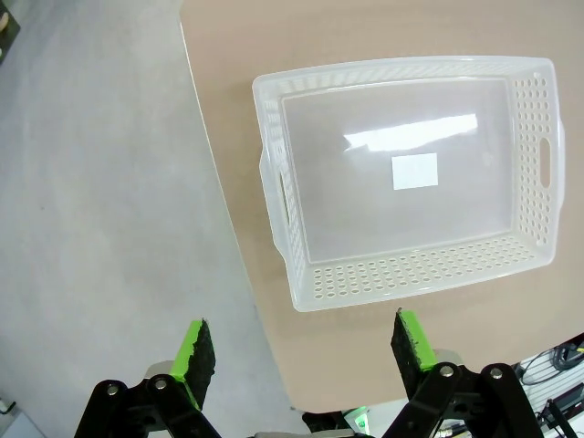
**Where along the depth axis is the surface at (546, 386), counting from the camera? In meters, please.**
approx. 0.61 m

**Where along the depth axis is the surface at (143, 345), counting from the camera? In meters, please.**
approx. 1.45 m

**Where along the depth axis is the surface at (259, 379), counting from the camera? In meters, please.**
approx. 1.48 m

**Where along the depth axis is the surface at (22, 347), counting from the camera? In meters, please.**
approx. 1.59 m

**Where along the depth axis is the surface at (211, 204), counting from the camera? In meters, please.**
approx. 1.21 m

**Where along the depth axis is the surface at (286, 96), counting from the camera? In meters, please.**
approx. 0.31 m

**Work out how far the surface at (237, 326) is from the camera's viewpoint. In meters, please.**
approx. 1.38 m

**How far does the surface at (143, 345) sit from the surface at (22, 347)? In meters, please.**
approx. 1.13 m

